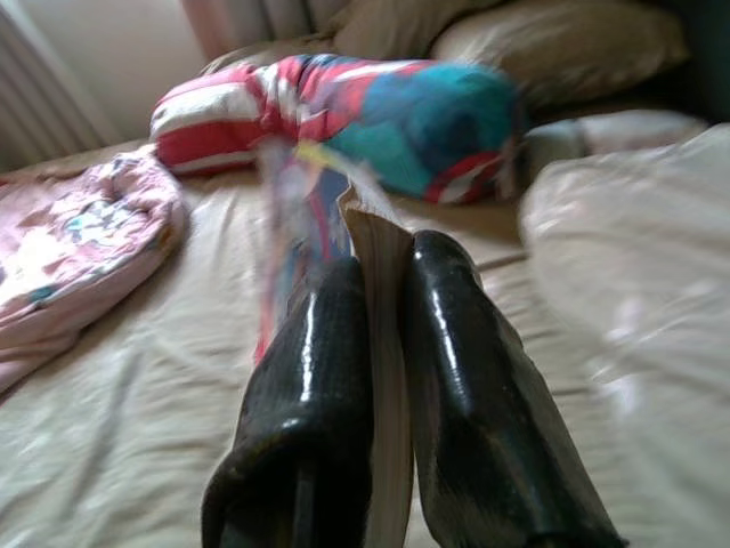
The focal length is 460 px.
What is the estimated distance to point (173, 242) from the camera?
0.84 metres

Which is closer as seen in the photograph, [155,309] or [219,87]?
[155,309]

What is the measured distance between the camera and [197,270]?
2.611 feet

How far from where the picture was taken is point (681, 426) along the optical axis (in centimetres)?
33.5

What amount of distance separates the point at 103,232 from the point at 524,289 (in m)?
0.84

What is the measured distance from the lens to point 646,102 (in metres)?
0.85

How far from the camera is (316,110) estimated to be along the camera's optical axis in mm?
827

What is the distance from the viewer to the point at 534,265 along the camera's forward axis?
1.878 ft

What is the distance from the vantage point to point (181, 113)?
38.64 inches

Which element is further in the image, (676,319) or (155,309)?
(155,309)

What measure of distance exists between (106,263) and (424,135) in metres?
0.55

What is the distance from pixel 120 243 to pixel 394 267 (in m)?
0.91

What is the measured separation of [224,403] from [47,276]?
0.54 meters

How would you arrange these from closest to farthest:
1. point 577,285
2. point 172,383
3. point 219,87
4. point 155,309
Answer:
point 577,285
point 172,383
point 155,309
point 219,87

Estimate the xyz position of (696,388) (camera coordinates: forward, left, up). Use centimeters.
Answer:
(33.6, -25.2, -8.7)

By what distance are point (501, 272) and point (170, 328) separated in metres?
0.49

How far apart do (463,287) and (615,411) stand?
1.325 ft

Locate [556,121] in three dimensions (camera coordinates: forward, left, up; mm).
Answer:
(848, -371, 283)

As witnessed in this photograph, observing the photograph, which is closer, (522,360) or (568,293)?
(522,360)

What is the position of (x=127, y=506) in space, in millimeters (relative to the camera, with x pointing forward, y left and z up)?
(479, 244, -246)

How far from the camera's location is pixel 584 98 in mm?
855

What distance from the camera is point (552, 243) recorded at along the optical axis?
1.723 ft

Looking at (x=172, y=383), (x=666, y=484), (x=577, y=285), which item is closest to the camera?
(x=666, y=484)
